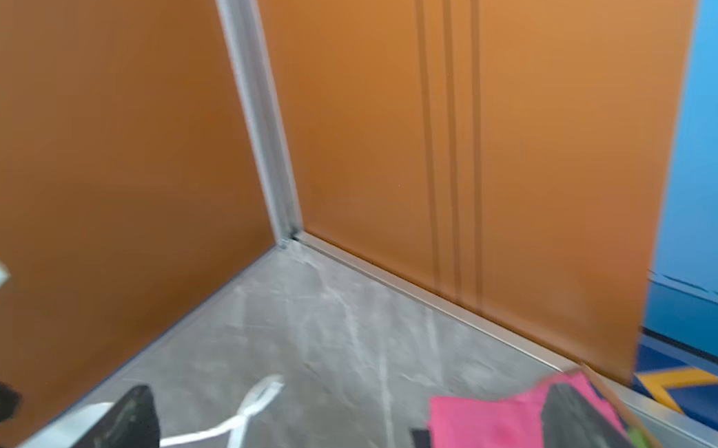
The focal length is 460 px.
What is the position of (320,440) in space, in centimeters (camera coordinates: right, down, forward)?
(-4.7, 23.7, 60.5)

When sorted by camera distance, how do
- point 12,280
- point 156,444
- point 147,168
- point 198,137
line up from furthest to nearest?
1. point 198,137
2. point 147,168
3. point 12,280
4. point 156,444

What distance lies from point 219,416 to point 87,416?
191mm

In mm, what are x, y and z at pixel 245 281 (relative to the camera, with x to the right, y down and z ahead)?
(-201, 88, 838)

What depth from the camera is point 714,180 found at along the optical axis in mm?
438

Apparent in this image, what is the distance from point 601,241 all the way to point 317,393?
0.396 meters

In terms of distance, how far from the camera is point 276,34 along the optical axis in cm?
72.2

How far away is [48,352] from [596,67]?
0.784 m

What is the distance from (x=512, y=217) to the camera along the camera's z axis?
0.609 meters

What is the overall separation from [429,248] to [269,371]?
0.289m

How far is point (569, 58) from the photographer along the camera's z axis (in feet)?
1.495

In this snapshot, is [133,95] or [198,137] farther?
[198,137]

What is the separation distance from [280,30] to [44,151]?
37.1 cm

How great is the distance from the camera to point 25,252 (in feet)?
2.038

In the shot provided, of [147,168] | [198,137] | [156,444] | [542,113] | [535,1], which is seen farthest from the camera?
[198,137]

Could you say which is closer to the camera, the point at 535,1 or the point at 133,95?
the point at 535,1

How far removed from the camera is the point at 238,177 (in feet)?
2.776

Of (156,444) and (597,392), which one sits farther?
(597,392)

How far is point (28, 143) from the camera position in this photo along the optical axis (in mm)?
577

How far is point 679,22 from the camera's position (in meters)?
0.382

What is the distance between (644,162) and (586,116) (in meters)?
0.068

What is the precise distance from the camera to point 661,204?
479mm

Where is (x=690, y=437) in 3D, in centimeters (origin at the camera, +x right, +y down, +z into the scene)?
(36.7, 21.5, 56.7)
